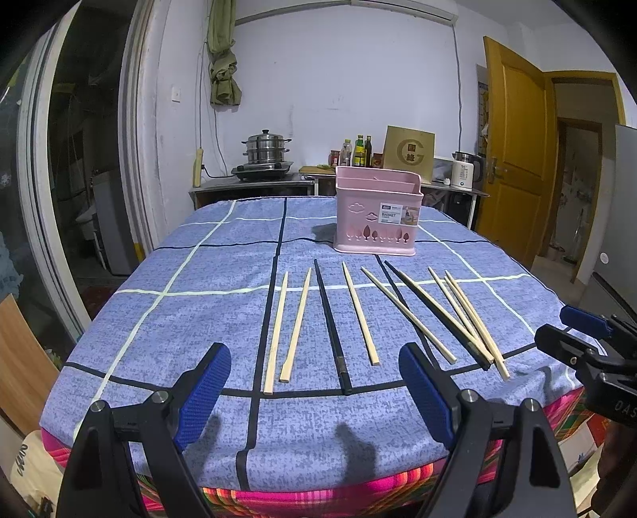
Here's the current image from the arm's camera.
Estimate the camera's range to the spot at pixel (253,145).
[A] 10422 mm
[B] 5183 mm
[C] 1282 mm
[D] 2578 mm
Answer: [C]
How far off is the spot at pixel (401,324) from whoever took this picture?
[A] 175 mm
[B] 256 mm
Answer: [B]
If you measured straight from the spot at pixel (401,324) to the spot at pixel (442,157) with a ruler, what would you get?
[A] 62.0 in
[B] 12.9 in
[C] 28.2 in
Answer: [A]
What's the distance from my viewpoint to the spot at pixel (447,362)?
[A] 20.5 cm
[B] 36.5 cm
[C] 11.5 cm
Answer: [A]
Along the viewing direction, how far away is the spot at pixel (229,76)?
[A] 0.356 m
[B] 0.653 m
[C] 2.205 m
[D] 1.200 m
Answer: [D]
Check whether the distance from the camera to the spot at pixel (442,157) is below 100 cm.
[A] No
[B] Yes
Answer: [A]
